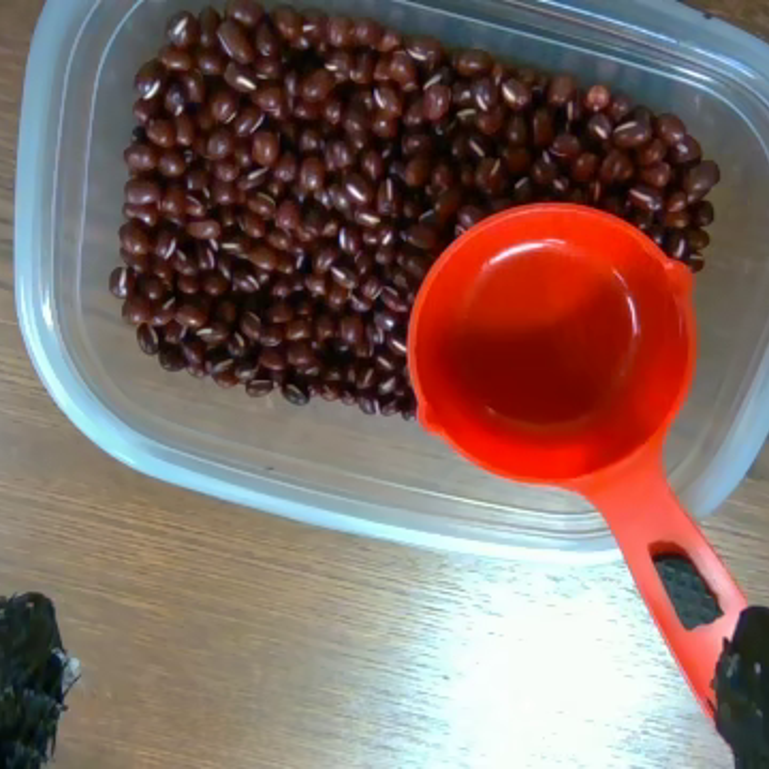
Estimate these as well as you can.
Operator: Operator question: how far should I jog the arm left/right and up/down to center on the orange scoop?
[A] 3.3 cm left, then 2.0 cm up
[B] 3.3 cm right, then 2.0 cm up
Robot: B
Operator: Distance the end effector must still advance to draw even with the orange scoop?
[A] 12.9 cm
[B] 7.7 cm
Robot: B
